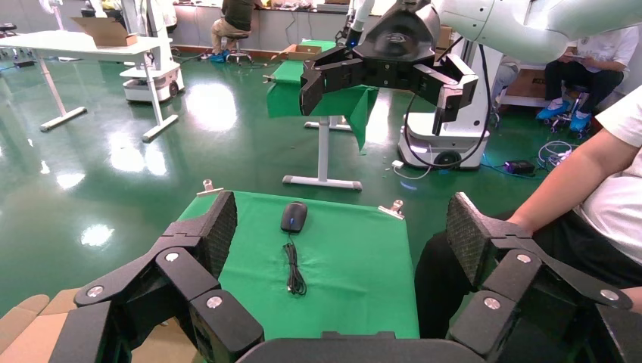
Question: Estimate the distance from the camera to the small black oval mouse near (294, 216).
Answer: 0.86 m

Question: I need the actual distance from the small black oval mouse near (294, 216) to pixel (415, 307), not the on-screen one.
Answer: 0.37 m

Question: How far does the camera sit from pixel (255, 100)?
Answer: 3.78 m

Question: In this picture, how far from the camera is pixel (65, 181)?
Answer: 2.30 m

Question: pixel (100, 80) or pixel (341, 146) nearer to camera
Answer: pixel (341, 146)

